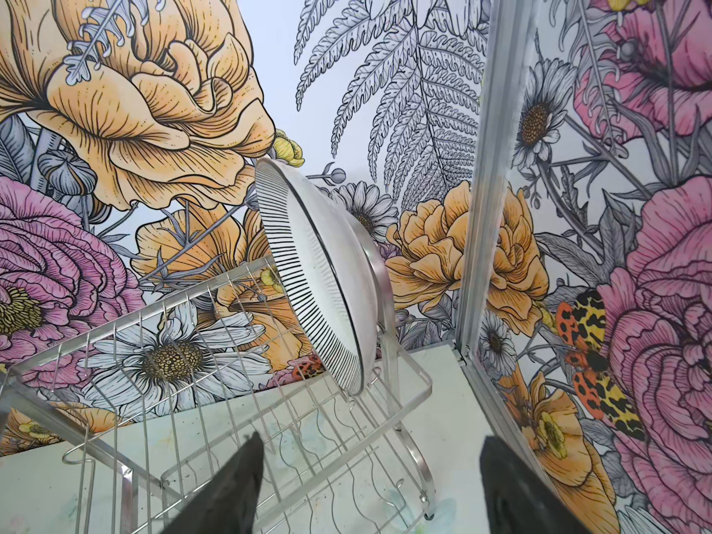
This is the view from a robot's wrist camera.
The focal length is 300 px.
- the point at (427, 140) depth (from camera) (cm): 42.8
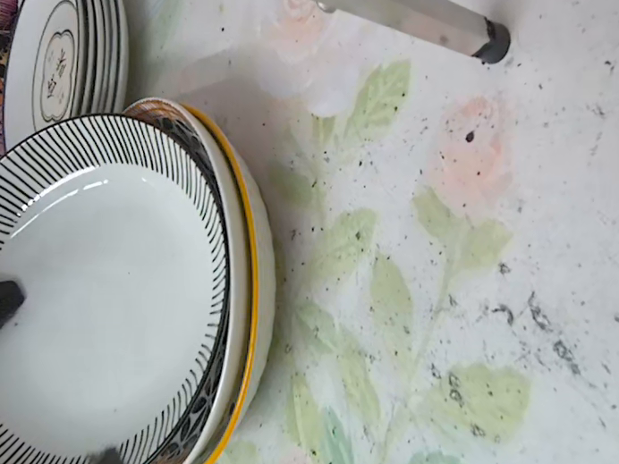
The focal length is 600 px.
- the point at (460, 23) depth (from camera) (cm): 21.3
